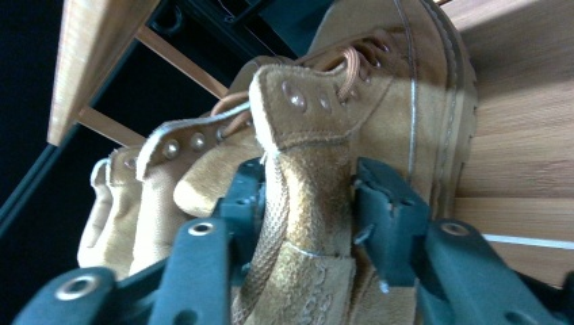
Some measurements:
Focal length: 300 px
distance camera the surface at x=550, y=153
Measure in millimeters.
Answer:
142
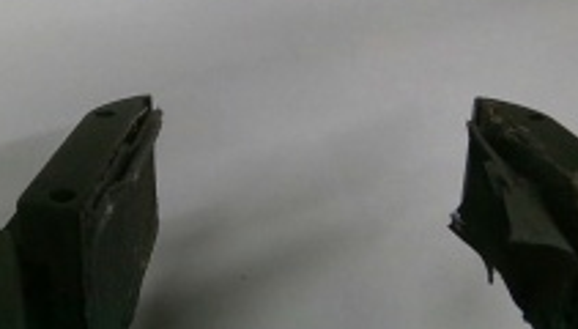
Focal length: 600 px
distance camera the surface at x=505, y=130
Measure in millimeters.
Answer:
92
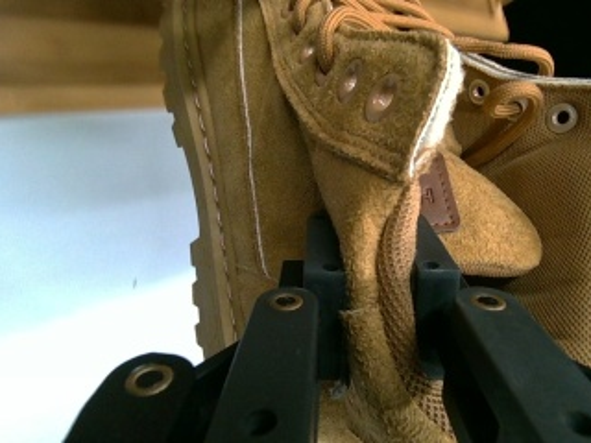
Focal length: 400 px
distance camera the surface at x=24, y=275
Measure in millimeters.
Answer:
321
